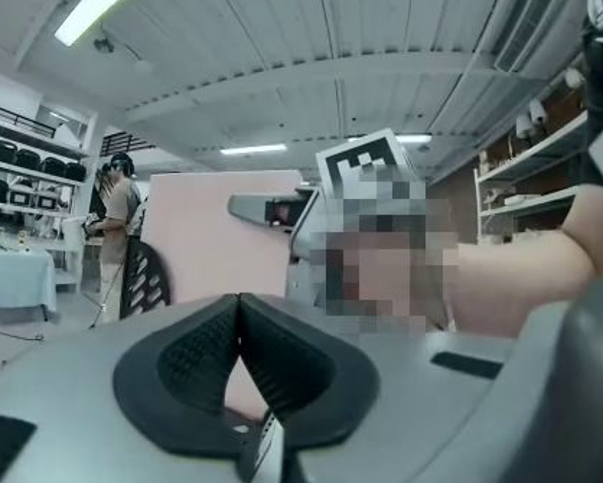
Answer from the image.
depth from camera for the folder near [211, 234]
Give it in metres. 0.25
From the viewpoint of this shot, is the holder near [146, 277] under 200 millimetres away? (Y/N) N
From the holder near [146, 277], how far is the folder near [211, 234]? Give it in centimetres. 12
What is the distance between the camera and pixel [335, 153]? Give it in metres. 0.17
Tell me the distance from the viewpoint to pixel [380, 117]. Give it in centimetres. 298
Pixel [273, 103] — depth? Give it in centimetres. 259
